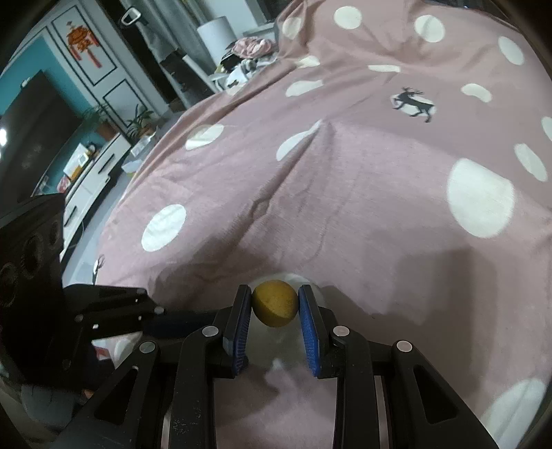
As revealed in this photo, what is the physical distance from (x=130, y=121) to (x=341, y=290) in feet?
7.993

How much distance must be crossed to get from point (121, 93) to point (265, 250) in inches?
95.83

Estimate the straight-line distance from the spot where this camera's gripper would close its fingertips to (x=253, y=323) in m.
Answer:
0.033

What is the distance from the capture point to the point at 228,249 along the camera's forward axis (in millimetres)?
156

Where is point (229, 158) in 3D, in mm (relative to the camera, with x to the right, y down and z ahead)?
(-58, -100, 258)

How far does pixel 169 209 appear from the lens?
249 millimetres

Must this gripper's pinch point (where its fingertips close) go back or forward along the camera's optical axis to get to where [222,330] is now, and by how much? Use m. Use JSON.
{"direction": "back", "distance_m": 0.048}

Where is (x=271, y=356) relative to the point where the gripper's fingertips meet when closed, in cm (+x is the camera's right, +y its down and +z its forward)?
(-0.3, 4.5, -0.2)

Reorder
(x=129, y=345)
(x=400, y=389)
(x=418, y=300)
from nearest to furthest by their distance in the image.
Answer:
(x=400, y=389) < (x=418, y=300) < (x=129, y=345)

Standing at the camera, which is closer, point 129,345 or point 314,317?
point 314,317

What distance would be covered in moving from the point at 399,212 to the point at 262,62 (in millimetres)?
614

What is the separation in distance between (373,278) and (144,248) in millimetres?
247

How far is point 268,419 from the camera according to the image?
0.334 ft

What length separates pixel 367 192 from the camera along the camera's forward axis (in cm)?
16.0

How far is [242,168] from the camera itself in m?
0.240

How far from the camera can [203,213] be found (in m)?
0.221

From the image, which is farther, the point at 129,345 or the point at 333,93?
the point at 333,93

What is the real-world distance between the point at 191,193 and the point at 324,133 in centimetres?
17.0

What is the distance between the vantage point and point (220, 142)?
0.946 ft

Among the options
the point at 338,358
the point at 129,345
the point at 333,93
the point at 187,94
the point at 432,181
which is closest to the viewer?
the point at 338,358

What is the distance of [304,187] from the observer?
17.3 cm

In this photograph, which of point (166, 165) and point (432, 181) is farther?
point (166, 165)

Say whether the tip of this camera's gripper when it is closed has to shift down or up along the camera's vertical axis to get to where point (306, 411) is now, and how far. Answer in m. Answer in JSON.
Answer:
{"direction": "down", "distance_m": 0.074}

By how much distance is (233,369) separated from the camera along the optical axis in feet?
0.220

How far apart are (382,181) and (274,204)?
3.67 inches

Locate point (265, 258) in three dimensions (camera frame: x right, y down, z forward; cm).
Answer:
(-0.6, 1.7, 16.3)

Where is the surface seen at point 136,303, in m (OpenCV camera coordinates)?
(-0.100, 0.049, 0.126)
